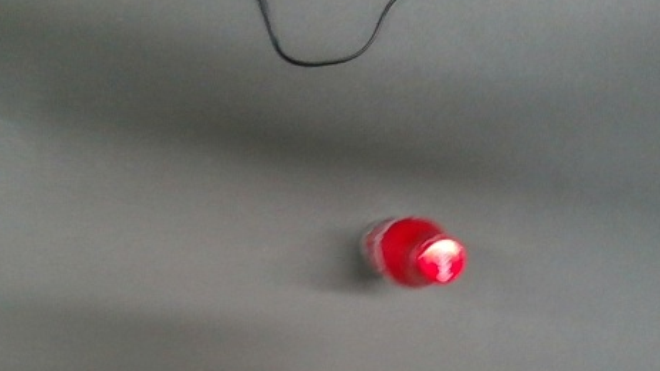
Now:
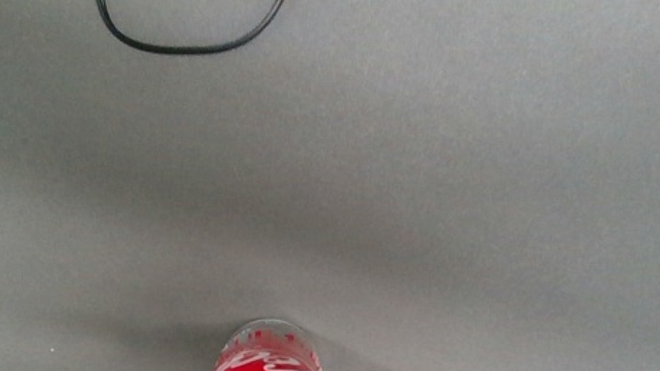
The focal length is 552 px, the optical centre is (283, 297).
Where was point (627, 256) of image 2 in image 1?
[599, 150]
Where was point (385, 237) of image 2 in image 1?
[453, 157]
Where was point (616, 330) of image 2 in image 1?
[597, 196]
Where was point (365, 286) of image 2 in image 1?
[445, 188]
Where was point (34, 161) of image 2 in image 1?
[245, 138]
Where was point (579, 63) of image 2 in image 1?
[557, 39]
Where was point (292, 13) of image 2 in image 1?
[386, 32]
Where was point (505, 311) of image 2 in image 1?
[529, 193]
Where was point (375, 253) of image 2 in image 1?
[448, 167]
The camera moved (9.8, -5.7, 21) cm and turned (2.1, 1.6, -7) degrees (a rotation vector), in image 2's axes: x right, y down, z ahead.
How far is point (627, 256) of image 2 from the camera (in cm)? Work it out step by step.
Same point in image 1: (599, 150)
Lens distortion: small
Without the rotation = (599, 150) rotated by (-2.1, -1.6, 7) degrees = (590, 211)
Parallax in y = 211 - 256 = -45 px
Pixels from centre = 211 - 297 = -86 px
Depth = (focal length · move down - pixels from centre · move ahead) / parallax = (552 · (-5.7) - (-86) · 21) / (-45) = (-3146.4 - (-1806)) / (-45) = -1340.4 / (-45) = 29.8 cm
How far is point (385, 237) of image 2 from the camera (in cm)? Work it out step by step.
Same point in image 1: (453, 157)
Lens distortion: small
Without the rotation = (453, 157) rotated by (-2.1, -1.6, 7) degrees = (449, 200)
Parallax in x = 449 - 385 = 64 px
Pixels from centre = 449 - 283 = 166 px
Depth = (focal length · move right - pixels from centre · move ahead) / parallax = (552 · 9.8 - 166 · 21) / 64 = (5409.6 - 3486) / 64 = 1923.6 / 64 = 30.1 cm
